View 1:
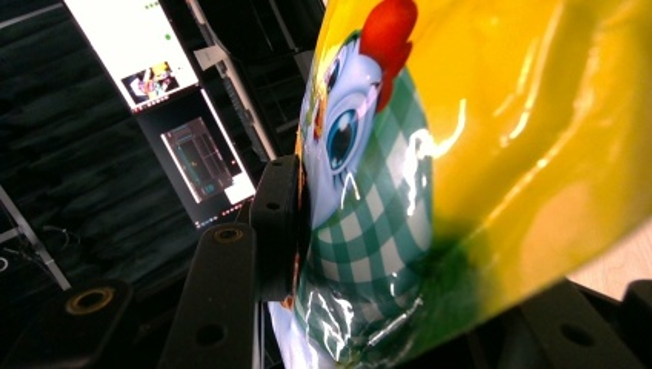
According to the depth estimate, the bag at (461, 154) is 5.1 cm from the camera.
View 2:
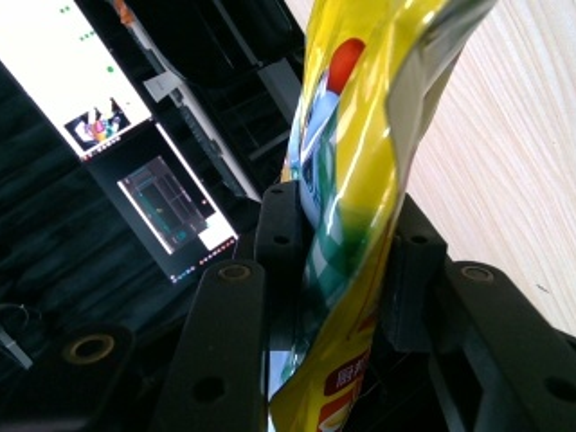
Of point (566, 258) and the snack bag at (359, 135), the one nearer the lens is the snack bag at (359, 135).
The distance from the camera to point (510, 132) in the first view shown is 4.6 cm.
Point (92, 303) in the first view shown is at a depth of 6.3 cm.
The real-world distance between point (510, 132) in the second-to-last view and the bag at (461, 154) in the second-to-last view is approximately 0.7 cm.
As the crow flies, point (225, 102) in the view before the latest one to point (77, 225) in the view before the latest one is 116.2 cm.
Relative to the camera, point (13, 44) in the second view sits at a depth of 160.8 cm.
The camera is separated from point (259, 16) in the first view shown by 119.3 cm.
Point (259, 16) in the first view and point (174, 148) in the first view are 83.9 cm apart.
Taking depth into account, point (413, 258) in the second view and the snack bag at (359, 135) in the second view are 2.8 cm apart.
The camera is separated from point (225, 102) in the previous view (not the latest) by 178.0 cm.
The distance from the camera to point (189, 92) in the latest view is 134.2 cm.
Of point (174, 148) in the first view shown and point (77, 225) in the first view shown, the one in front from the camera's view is point (174, 148) in the first view shown.
